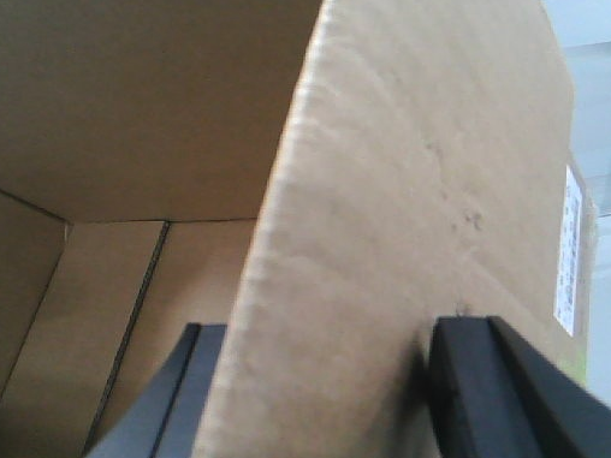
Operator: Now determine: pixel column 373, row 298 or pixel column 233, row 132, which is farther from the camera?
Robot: pixel column 233, row 132
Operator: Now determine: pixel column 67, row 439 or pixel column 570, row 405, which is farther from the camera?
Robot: pixel column 67, row 439
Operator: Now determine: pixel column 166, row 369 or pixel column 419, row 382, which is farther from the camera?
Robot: pixel column 419, row 382
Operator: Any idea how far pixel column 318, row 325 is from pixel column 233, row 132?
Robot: 25.6 cm
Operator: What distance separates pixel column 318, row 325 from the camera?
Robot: 8.7 cm
